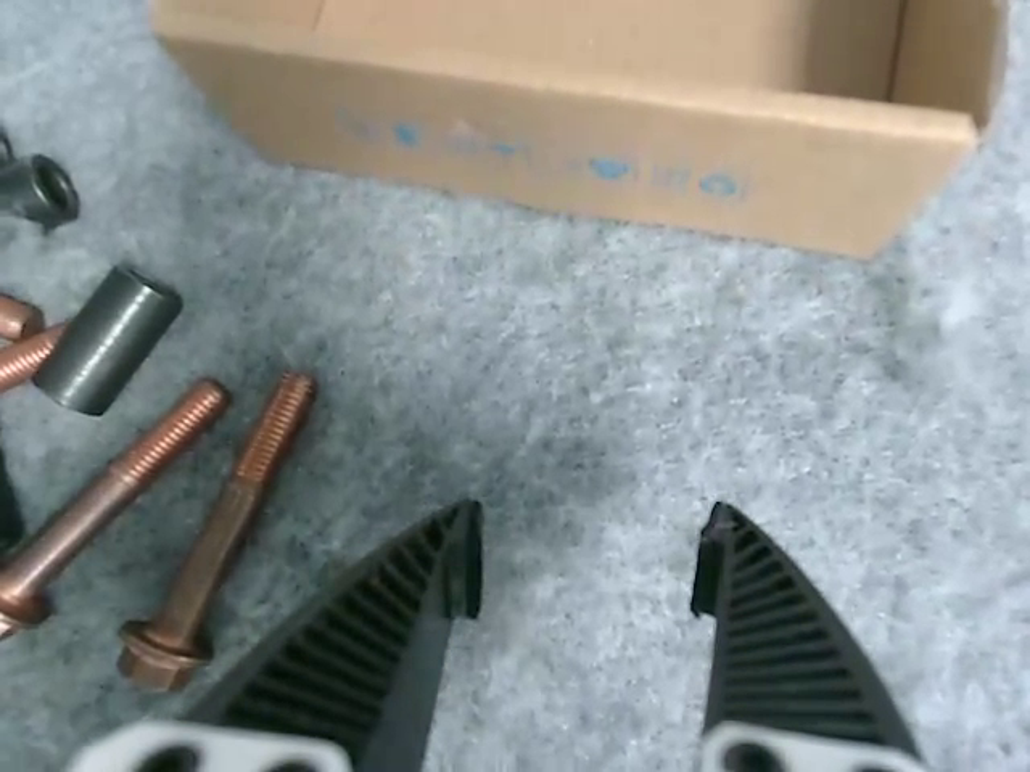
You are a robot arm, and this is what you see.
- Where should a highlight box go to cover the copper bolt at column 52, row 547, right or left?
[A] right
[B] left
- B
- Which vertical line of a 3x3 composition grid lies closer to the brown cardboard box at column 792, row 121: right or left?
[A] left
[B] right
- B
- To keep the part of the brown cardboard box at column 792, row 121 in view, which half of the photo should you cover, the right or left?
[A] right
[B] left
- B
